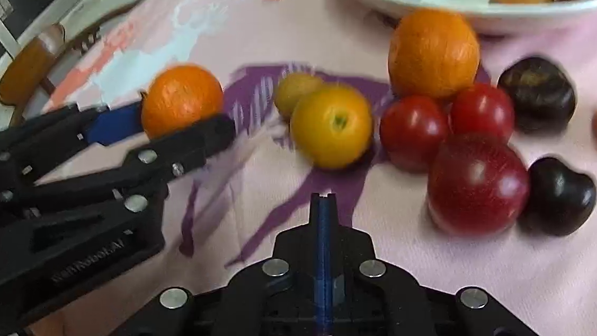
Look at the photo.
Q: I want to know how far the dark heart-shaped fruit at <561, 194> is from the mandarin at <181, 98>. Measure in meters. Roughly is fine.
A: 0.16 meters
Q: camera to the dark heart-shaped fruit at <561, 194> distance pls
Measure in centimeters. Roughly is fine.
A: 9 centimeters
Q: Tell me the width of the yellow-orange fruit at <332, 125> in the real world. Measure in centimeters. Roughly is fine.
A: 4 centimeters
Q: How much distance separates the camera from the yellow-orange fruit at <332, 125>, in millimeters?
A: 131 millimeters
